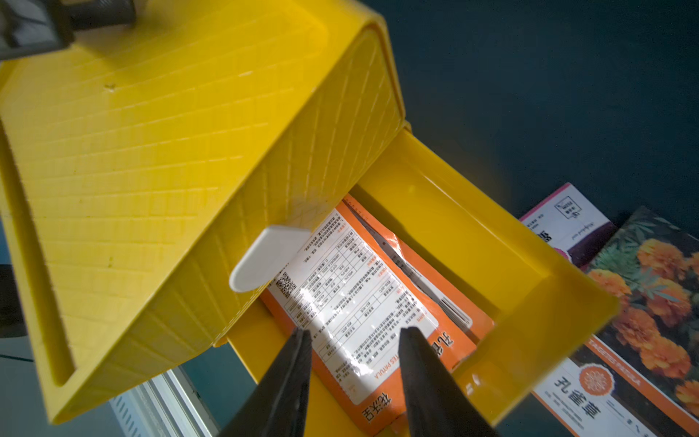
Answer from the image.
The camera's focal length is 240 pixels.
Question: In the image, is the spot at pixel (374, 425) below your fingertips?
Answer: Yes.

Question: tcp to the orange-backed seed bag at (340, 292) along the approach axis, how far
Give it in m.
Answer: Approximately 0.091 m.

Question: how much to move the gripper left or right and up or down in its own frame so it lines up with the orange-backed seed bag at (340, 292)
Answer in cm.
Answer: 1.3 cm to the left / 6.2 cm down.

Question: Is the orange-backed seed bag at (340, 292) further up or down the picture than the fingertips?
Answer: Up.

